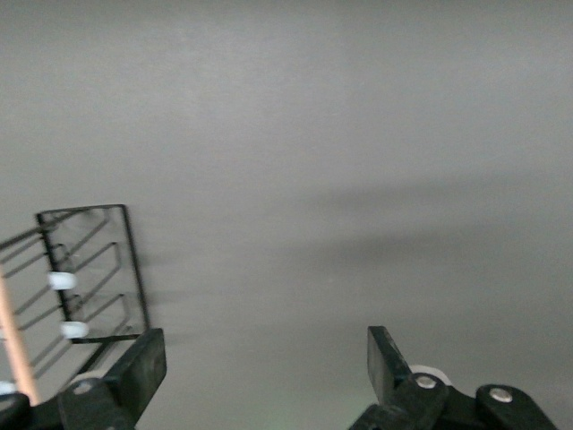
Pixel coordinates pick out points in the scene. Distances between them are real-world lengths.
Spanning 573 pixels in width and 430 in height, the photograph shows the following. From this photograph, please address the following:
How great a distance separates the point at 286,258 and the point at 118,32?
1.273 feet

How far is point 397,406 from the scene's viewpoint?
0.092 metres

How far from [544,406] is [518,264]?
0.285 metres

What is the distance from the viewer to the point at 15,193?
0.515 meters

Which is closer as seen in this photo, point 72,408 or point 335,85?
point 72,408

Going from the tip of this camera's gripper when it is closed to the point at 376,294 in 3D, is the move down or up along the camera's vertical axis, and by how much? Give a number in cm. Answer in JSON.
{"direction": "down", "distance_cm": 5.8}

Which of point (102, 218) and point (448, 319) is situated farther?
point (448, 319)

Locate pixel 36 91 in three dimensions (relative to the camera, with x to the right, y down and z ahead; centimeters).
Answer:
(-34.9, -17.5, 47.5)

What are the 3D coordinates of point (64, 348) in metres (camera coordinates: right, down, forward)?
(-0.384, 0.222, 0.588)

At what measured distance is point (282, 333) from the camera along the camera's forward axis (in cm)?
57.6

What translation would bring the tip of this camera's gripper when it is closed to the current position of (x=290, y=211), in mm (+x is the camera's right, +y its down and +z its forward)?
(12, -73, 354)

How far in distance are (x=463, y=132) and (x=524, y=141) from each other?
0.089 meters

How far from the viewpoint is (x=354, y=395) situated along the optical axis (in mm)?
609

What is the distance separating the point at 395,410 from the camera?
0.087 meters

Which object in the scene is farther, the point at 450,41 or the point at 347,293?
the point at 347,293

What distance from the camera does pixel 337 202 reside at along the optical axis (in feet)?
1.684

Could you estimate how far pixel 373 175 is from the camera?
19.77 inches

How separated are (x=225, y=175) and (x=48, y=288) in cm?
34.3

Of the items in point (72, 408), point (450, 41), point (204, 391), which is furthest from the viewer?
point (204, 391)

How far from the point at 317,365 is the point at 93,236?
0.421 metres

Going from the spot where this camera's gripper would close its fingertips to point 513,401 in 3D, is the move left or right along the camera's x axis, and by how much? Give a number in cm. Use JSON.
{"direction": "right", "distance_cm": 7.1}

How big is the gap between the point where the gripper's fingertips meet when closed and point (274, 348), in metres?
0.449

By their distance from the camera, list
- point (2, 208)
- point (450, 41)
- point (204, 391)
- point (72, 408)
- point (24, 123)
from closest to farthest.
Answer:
point (72, 408) → point (450, 41) → point (24, 123) → point (2, 208) → point (204, 391)

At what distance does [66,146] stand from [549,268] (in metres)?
0.751

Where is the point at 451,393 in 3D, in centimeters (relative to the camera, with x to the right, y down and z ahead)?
(4.9, 5.3, 10.4)

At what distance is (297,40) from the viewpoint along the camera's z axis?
1.491ft

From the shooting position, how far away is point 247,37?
0.454 m
